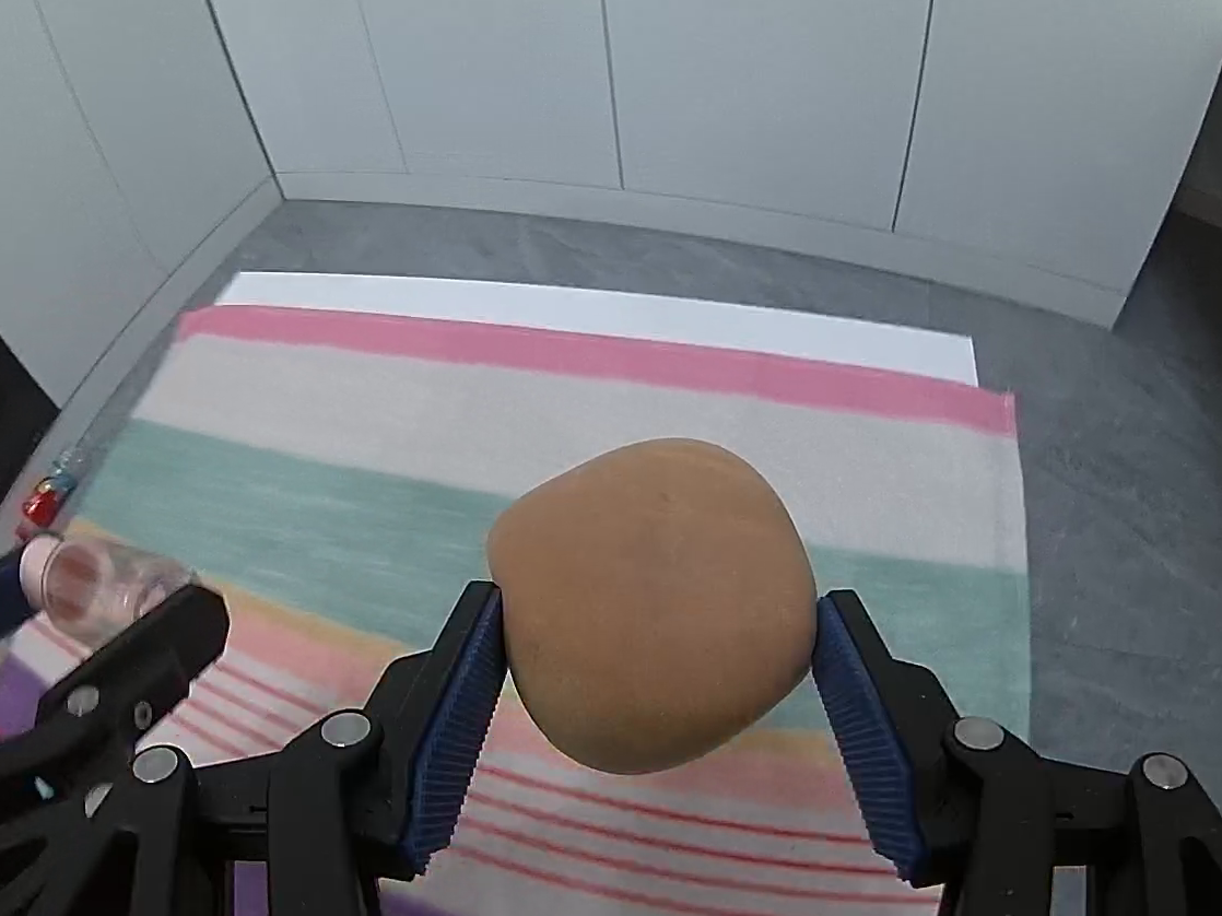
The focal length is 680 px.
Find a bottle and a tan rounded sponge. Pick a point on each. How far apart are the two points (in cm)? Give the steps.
Bottle: pixel (90, 584), depth ≈ 10.7 cm
Tan rounded sponge: pixel (654, 578), depth ≈ 10.9 cm
Difference in the image plane ≈ 12.6 cm
Depth difference = 10.9 - 10.7 = 0.2 cm
Straight-line distance = √(difference in the image plane² + depth difference²) = √(12.6² + 0.2²) = 12.6 cm
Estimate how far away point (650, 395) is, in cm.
35.7
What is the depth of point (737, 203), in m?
1.086
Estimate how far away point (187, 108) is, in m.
1.038
